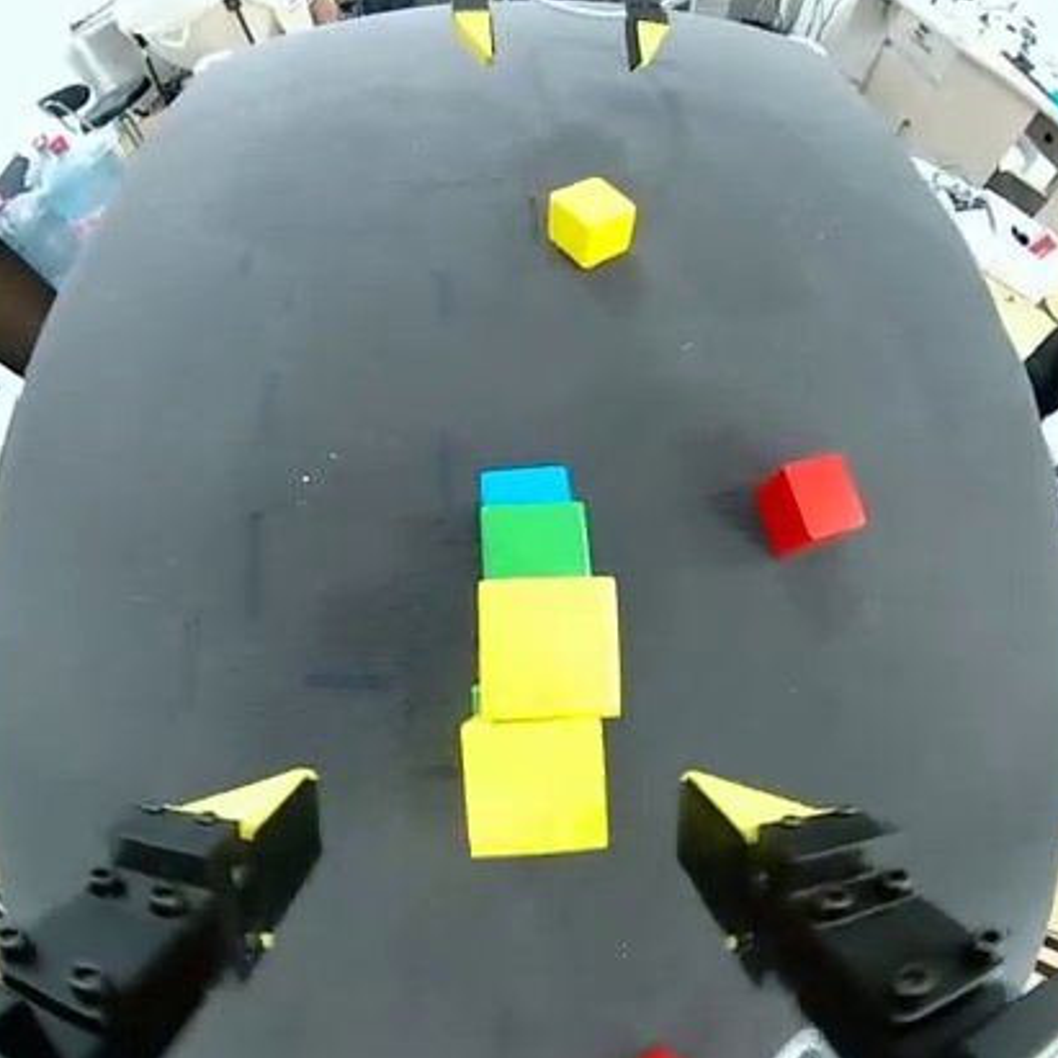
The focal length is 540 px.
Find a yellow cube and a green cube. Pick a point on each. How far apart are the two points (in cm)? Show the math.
Yellow cube: at (549, 631), depth ≈ 11.8 cm
Green cube: at (531, 541), depth ≈ 15.1 cm
Offset in the image plane ≈ 2.2 cm
Depth offset = 15.1 - 11.8 = 3.3 cm
Straight-line distance = √(offset in the image plane² + depth offset²) = √(2.2² + 3.3²) = 4.0 cm
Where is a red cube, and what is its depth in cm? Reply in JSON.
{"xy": [812, 505], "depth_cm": 17.9}
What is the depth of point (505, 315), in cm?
23.1
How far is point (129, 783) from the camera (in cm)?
20.2
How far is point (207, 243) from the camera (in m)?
0.255
